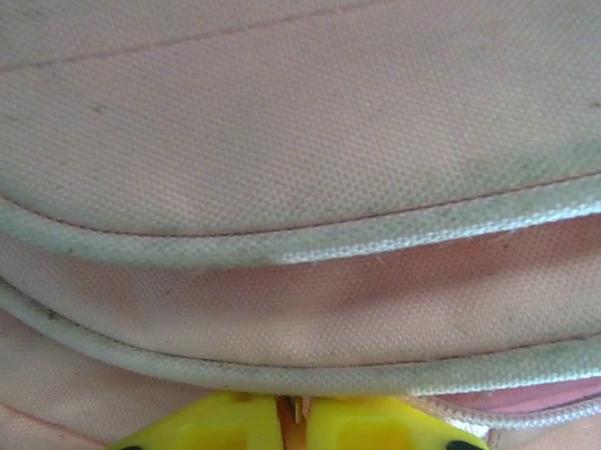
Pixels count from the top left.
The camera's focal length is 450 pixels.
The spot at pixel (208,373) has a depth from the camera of 8 centimetres.
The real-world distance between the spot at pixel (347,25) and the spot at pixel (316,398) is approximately 6 centimetres.
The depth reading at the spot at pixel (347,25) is 7 centimetres.
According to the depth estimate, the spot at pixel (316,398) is 8 centimetres from the camera.
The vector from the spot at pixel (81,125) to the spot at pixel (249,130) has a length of 3 centimetres.
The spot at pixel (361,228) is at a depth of 6 centimetres.
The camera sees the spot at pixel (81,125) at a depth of 7 centimetres.
